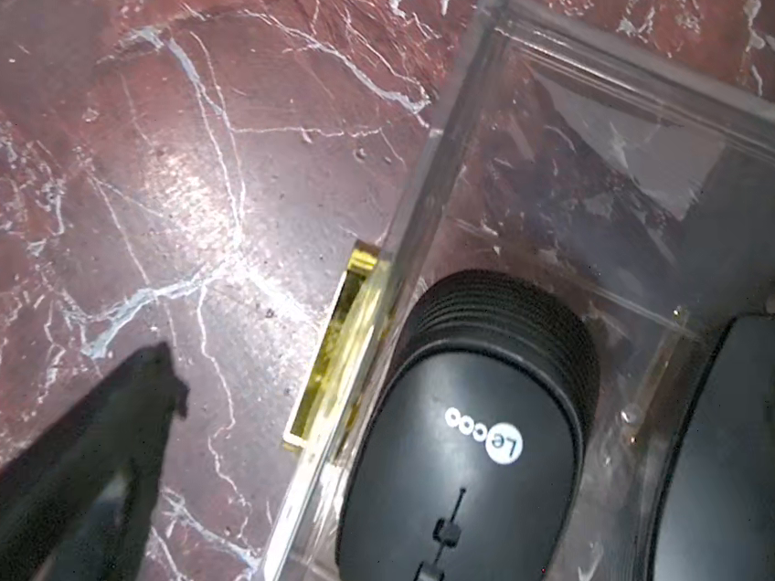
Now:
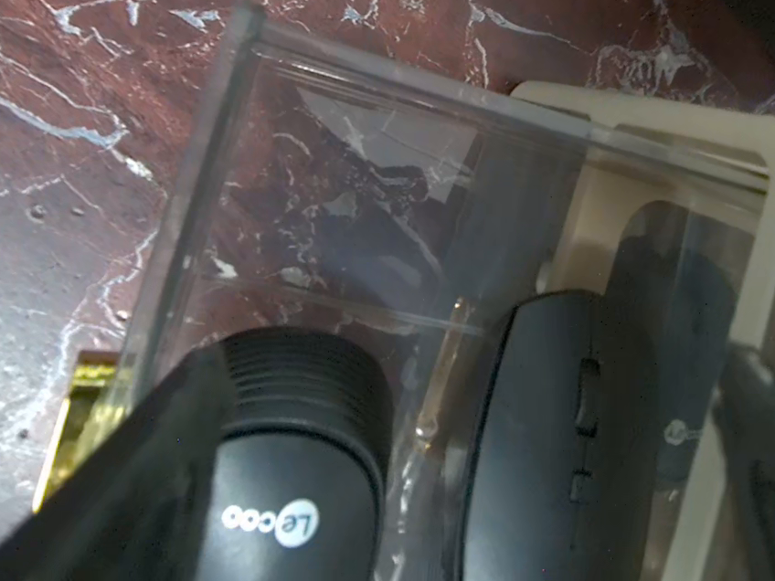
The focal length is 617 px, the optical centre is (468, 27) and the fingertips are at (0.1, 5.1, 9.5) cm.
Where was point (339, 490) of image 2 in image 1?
[543, 428]
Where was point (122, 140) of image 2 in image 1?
[425, 108]
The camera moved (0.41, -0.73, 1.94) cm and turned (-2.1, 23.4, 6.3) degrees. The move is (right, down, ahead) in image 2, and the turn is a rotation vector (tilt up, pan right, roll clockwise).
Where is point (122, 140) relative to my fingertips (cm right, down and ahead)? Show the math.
Match in image 1: (425, 108)
Lens distortion: small
Corrected for the turn = (425, 108) rotated by (2.1, -23.4, -6.3) degrees = (159, 113)
Parallax in x = 159 - 122 = 37 px
Pixels from centre = 159 - 468 = -309 px
Depth = (focal length * move right - pixels from centre * move ahead) / parallax = (617 * 0.41 - (-309) * 1.94) / 37 = (252.97 - (-599.46)) / 37 = 852.43 / 37 = 23.0 cm
Right of the camera: about -12.9 cm
Down from the camera: about 3.9 cm
From the fingertips = (right, down, depth) - fingertips = (-12.9, 3.9, 23.0) - (0.1, 5.1, 9.5) = (-13.0, -1.2, 13.5) cm
Between the fingers? no
